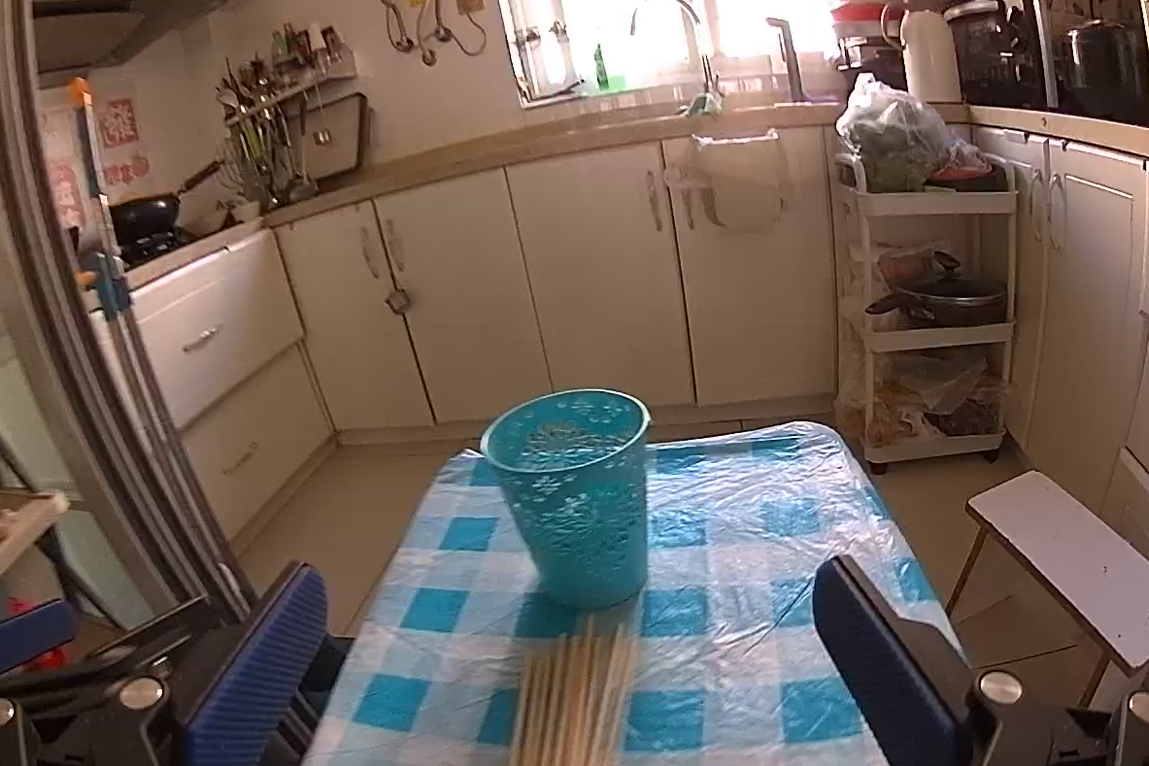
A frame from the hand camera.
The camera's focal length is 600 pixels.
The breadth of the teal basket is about 11.0 cm.
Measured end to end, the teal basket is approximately 18.7 cm.
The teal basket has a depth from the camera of 44.3 cm.
